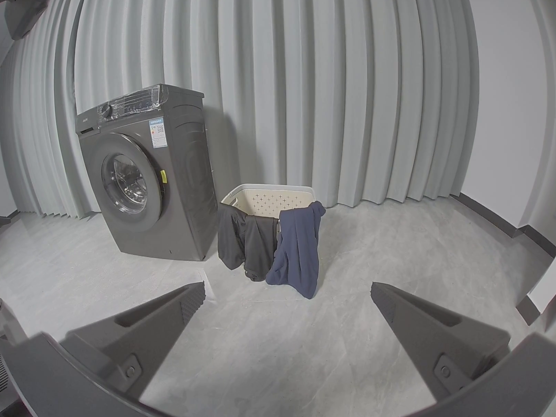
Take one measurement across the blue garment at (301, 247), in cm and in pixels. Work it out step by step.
Physical size ≈ 15.1 cm
Edge pixels: (277, 242), (317, 251)
Size in the image = √((317 - 277)² + (251 - 242)²) = 41 px
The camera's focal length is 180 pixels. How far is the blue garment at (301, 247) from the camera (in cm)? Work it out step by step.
Distance = focal length × physical size / size in the image = 180 × 15.1 / 41 = 66.3 cm
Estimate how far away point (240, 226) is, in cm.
65.1
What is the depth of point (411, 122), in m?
1.09
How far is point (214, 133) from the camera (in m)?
1.07
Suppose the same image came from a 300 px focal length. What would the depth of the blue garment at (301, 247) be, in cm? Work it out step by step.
Distance = focal length × physical size / size in the image = 300 × 15.1 / 41 = 110.5 cm
